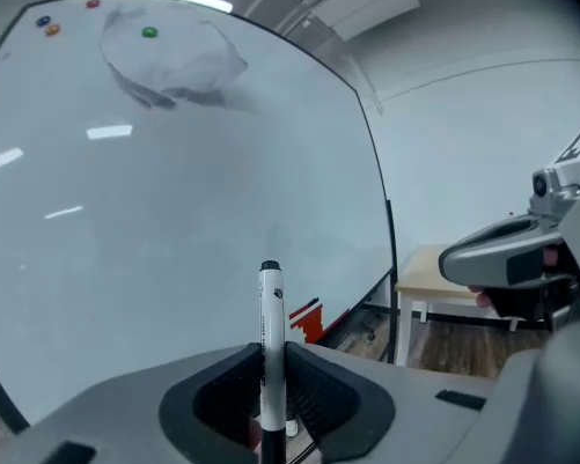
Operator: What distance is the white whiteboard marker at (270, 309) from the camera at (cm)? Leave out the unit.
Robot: 10.8
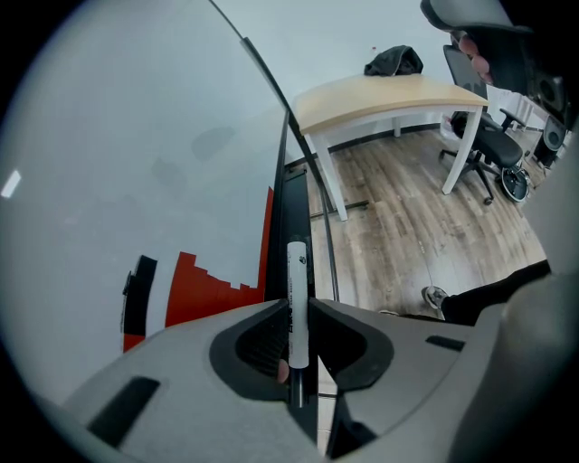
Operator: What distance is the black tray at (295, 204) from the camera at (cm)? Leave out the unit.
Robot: 17.4
